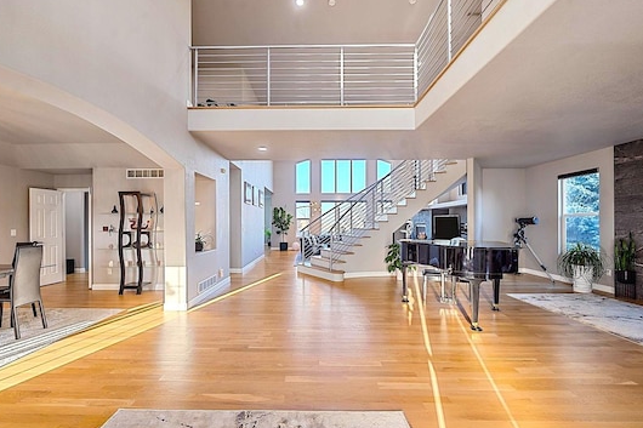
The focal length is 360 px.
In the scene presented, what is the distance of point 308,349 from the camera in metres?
3.51

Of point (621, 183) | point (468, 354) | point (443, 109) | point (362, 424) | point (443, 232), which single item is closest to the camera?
point (362, 424)

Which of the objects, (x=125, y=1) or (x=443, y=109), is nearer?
(x=125, y=1)

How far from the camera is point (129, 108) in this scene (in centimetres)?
360

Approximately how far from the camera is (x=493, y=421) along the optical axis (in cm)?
228

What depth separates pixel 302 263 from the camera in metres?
9.33

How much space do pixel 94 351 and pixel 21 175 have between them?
16.8ft

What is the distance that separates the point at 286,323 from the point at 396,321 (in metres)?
1.35

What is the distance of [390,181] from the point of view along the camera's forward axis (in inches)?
403

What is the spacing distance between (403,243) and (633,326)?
2.95 meters

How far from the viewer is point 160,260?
6811 millimetres

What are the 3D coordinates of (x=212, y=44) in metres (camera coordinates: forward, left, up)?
(7.63, 2.27, 3.53)

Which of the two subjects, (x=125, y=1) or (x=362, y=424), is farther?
(x=125, y=1)

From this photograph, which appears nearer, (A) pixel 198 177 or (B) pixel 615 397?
(B) pixel 615 397

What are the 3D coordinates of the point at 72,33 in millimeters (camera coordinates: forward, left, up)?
(2777, 1912, 1381)

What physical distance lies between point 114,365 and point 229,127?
3277 mm

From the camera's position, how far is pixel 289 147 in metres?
6.23

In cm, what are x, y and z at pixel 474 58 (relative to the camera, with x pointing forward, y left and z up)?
(323, -132, 134)

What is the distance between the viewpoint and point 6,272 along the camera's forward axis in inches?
150

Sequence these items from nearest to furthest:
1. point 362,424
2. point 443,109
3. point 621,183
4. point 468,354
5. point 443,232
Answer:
point 362,424 < point 468,354 < point 443,109 < point 621,183 < point 443,232

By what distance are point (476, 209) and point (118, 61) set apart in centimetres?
654

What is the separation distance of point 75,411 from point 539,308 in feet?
17.9

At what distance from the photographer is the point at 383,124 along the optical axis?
512 centimetres
